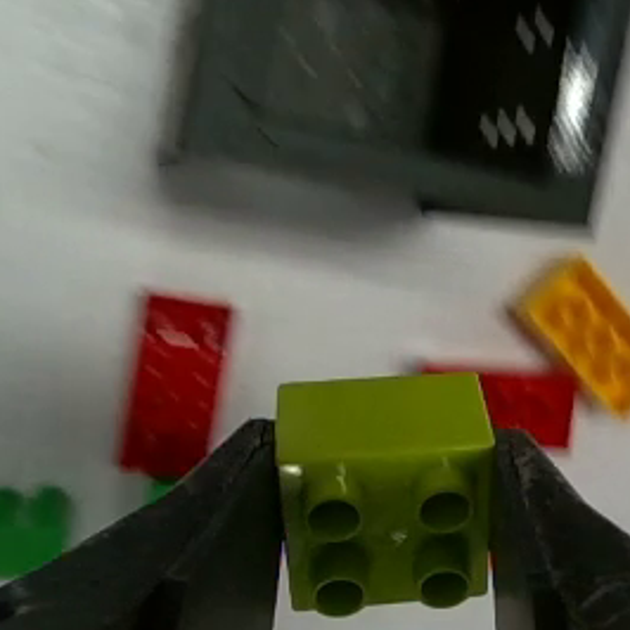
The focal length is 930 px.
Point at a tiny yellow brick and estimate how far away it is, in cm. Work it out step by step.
Location: (569, 309)
Endpoints: (567, 363), (624, 306)
Apparent size = sqrt((624 - 567)^2 + (363 - 306)^2) = 81 px
Real size ≈ 3.2 cm
Depth = focal length * real size / apparent size = 930 * 3.2 / 81 = 36.7 cm
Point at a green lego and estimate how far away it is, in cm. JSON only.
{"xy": [384, 458], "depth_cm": 13.0}
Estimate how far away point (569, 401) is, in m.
0.366
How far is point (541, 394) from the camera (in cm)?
36.3
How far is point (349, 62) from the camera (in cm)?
33.3
